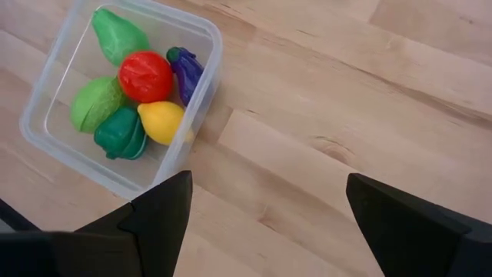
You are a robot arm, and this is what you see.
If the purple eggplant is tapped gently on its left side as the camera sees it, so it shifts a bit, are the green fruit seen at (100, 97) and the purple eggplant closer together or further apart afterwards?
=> Further apart.
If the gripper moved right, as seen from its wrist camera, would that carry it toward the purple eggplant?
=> No.
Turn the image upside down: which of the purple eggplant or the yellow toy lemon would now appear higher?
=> The yellow toy lemon.
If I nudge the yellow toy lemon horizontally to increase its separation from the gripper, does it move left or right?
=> Left.
